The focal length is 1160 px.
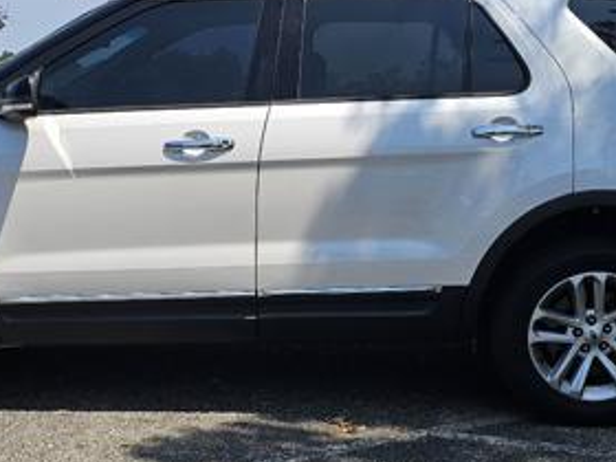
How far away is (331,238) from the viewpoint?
4.74 m

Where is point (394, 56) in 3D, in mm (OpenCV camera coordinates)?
(362, -730, 4801)

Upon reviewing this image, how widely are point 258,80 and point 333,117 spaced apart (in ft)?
1.16

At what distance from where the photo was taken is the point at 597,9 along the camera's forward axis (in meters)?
4.83

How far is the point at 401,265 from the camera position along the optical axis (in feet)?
15.5

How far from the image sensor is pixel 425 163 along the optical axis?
15.4ft

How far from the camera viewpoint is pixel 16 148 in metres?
4.69

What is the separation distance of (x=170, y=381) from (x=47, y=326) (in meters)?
0.90

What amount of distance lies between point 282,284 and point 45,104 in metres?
1.23

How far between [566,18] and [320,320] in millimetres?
1615

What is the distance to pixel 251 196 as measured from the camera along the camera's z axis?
4683mm

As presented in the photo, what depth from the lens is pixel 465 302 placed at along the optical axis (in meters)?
4.77

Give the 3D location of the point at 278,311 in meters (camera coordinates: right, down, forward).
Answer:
(-0.12, 0.33, 4.76)

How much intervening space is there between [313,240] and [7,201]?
1.26 m

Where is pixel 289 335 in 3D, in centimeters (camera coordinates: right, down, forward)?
(-8, 43, 479)

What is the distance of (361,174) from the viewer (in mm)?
4693

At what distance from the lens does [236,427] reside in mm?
4806

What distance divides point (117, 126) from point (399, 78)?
3.87ft
